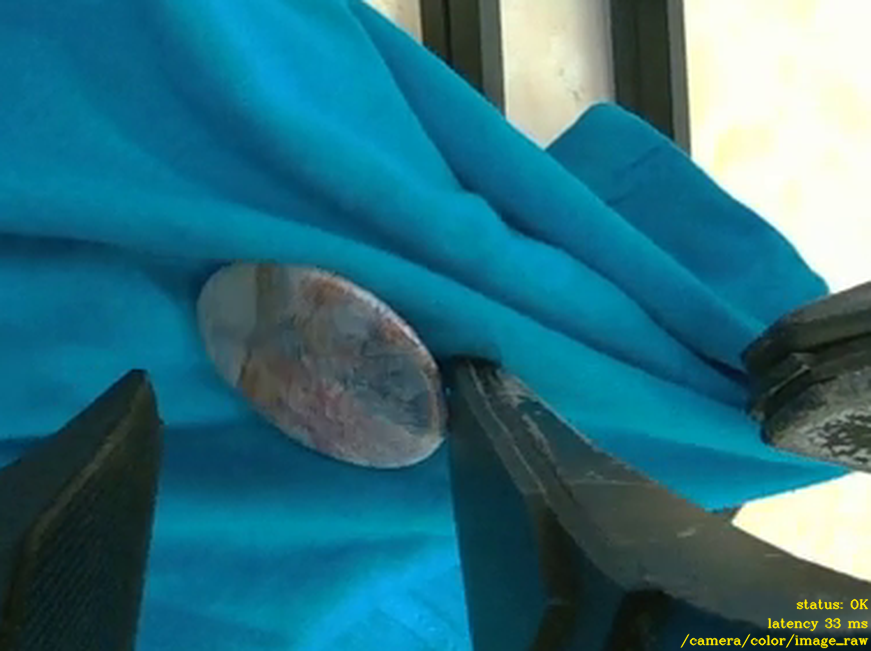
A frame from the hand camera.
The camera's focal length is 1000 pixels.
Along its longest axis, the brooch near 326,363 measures 4.2 cm.
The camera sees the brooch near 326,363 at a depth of 14.5 cm.
